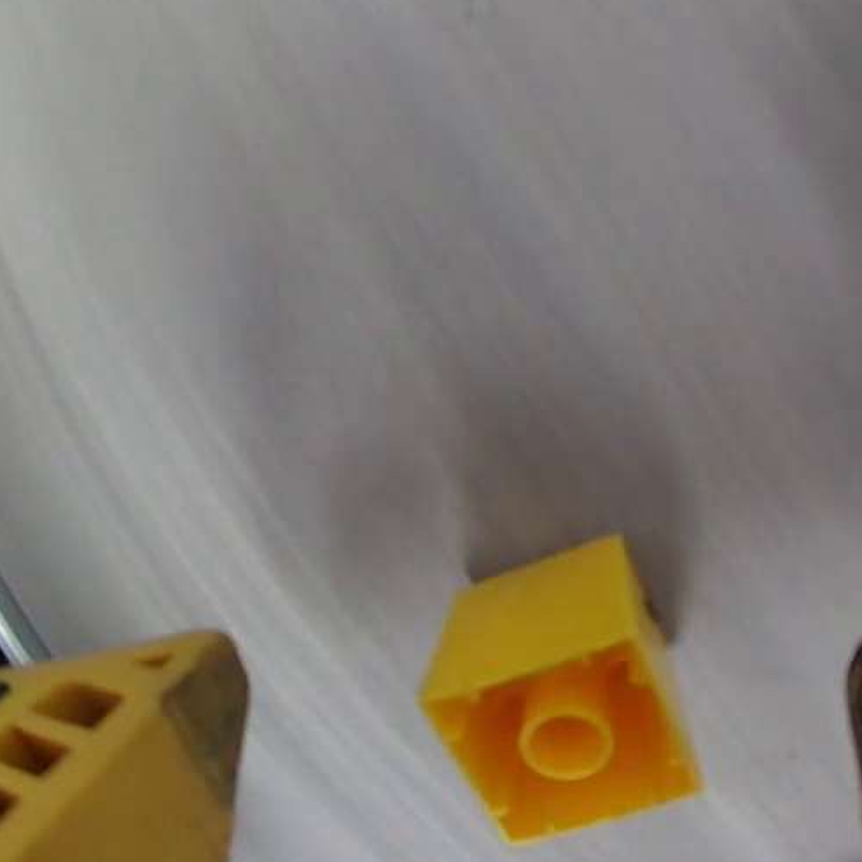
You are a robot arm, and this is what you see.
Operator: How much should the hand move in the plane perpendicular to the gripper's axis to point right at the lego at <549, 695>?
Robot: left: 0.0 centimetres, down: 0.5 centimetres
